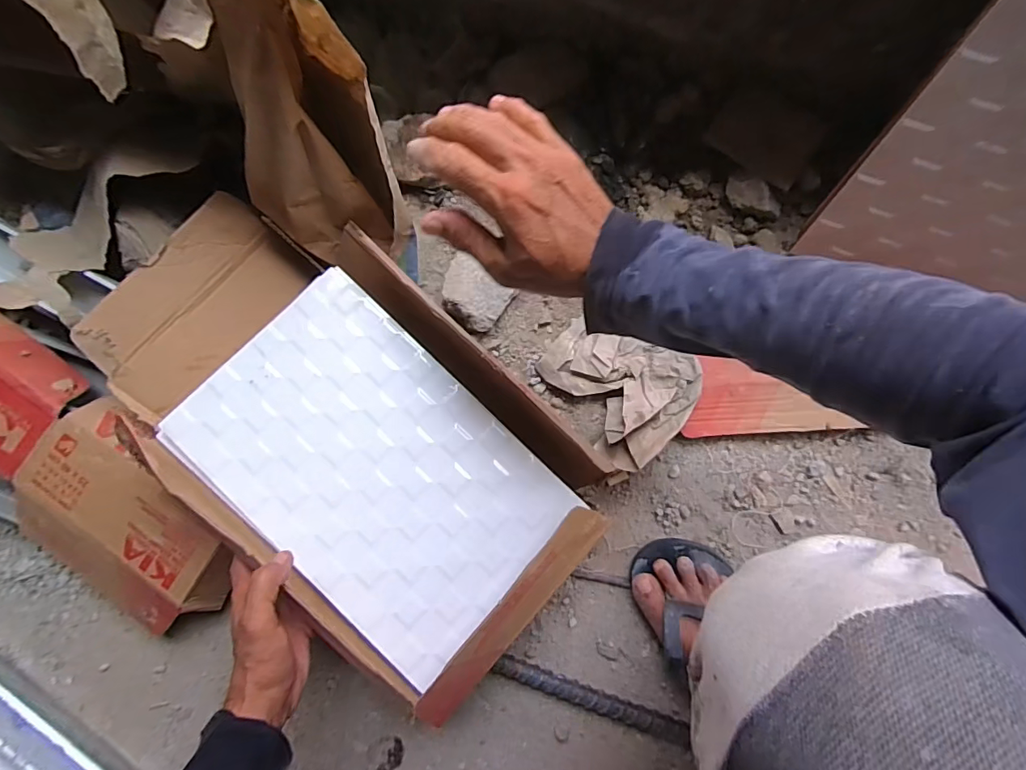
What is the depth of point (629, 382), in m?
0.53
